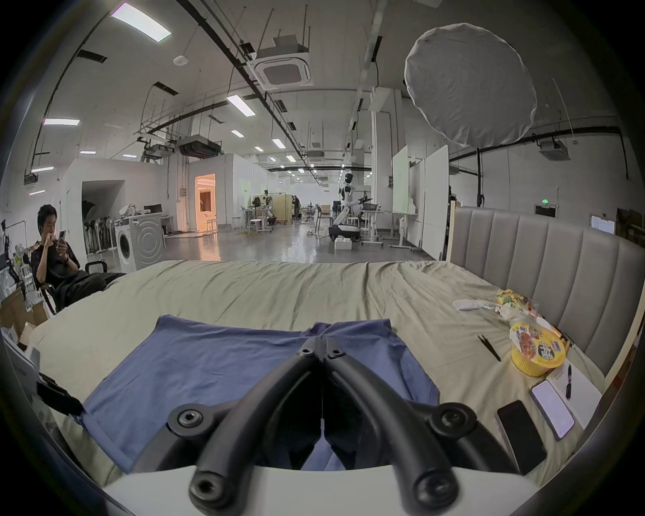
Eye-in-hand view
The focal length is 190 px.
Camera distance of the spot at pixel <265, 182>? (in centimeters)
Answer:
719 centimeters.
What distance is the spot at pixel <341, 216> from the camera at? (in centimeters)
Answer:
416 centimeters.
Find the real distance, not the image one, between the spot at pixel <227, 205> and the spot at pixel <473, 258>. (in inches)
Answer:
295 inches.
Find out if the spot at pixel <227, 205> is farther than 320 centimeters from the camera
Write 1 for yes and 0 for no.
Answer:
1
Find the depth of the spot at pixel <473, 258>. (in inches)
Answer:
31 inches.
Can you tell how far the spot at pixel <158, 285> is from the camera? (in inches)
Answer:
26 inches.
